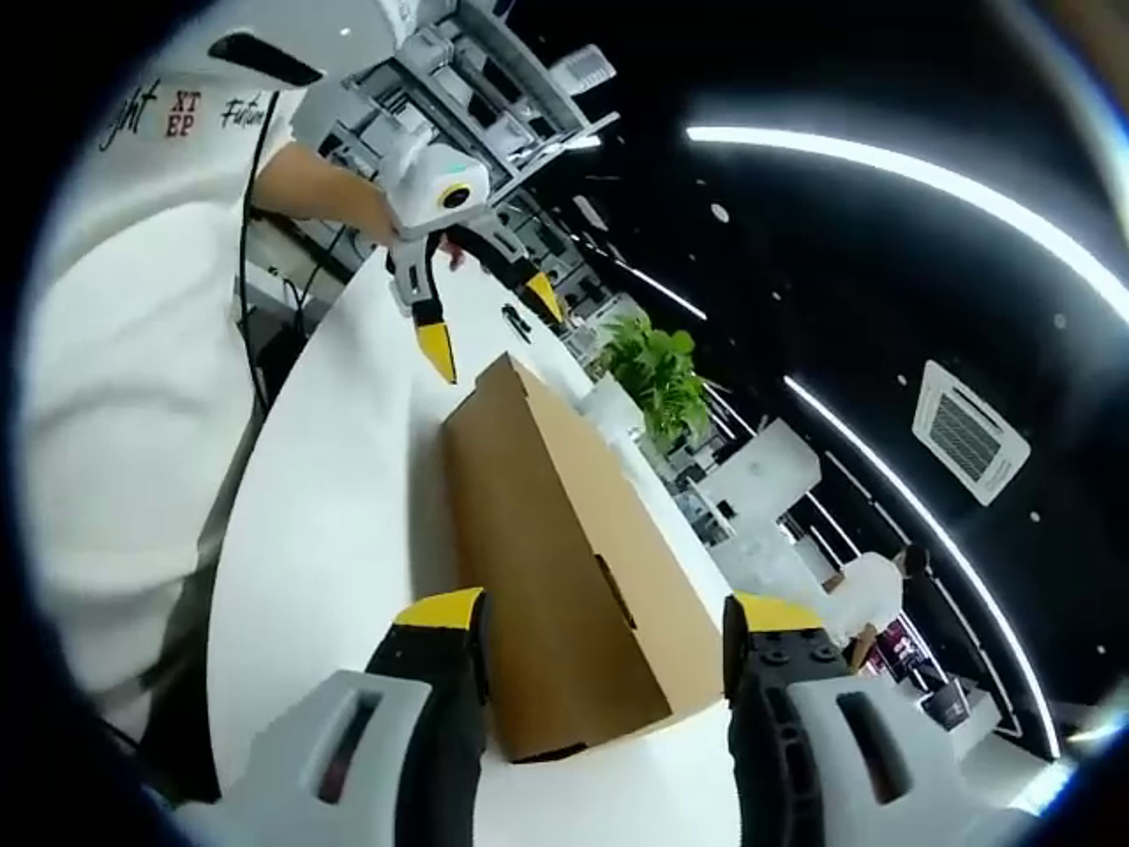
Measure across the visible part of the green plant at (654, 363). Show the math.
Real span ≈ 34.7 cm
Endpoints: (622, 317), (701, 430)
Span in the image = √((701 − 622)² + (430 − 317)²) = 138 px
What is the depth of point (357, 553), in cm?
15.6
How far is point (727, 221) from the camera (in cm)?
298.2
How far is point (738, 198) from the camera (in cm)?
257.2
